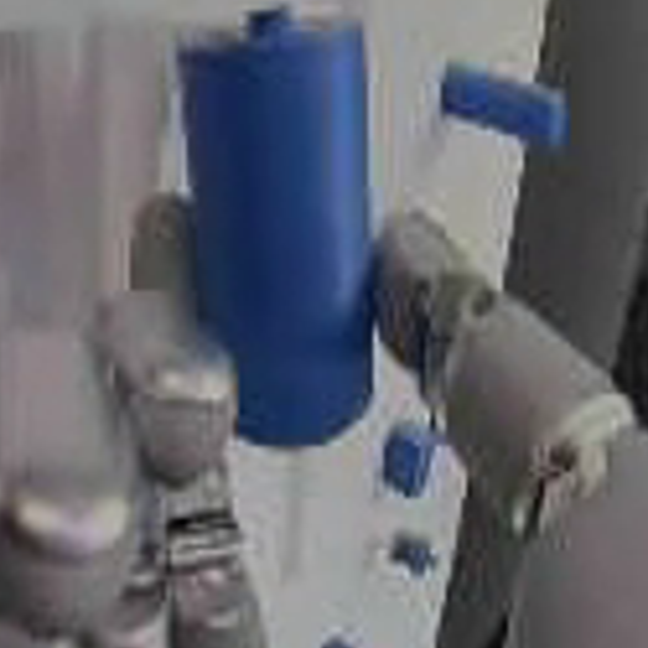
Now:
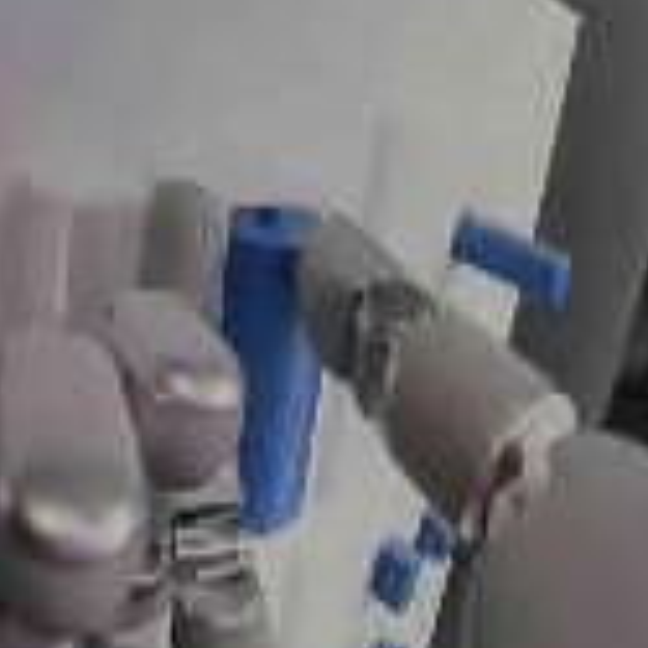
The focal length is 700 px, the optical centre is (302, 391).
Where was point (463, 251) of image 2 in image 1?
[458, 103]
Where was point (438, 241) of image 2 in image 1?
[432, 92]
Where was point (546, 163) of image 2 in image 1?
[542, 11]
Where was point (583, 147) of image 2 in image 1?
[584, 7]
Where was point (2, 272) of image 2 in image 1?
out of view
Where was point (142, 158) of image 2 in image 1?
out of view
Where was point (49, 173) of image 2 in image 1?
out of view
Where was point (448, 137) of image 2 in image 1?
out of view
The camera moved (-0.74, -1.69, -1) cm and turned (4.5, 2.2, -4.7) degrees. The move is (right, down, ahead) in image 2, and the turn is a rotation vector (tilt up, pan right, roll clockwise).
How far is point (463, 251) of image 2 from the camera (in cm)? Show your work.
Same point in image 1: (458, 103)
Lens distortion: too large to triangulate
Depth by eye: about 24.7 cm
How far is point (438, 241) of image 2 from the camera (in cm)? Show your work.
Same point in image 1: (432, 92)
Lens distortion: too large to triangulate
Depth by eye: about 24.6 cm
